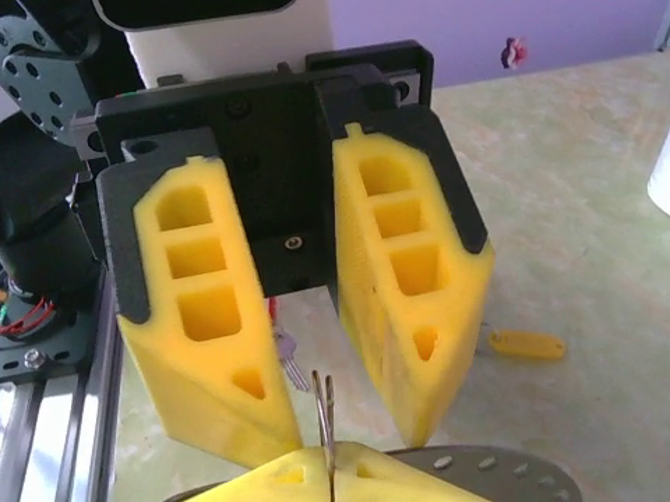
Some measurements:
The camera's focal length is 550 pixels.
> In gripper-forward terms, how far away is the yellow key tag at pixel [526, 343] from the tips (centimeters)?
23.4
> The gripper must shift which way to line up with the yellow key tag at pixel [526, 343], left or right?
right
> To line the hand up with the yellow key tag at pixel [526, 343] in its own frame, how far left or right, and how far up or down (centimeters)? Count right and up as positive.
13.5, -12.9
